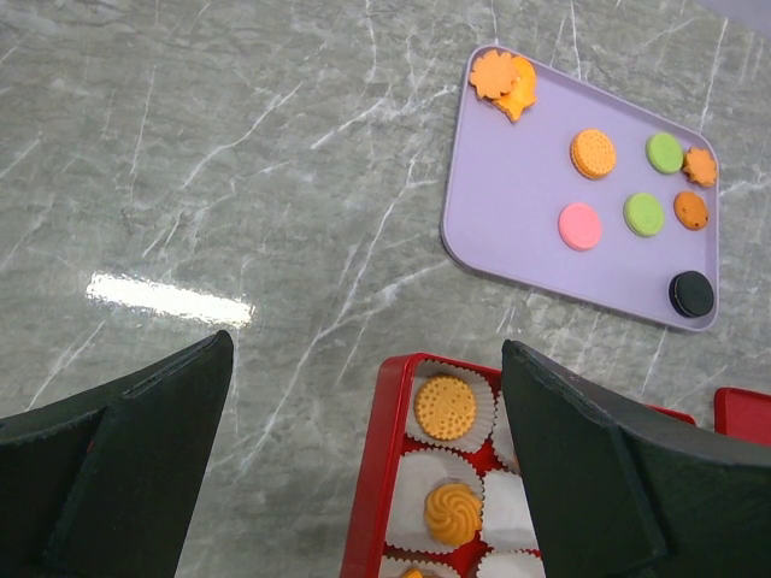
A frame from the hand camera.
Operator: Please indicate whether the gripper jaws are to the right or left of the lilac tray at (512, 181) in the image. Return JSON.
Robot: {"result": "left"}
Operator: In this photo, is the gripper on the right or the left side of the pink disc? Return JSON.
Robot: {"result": "left"}
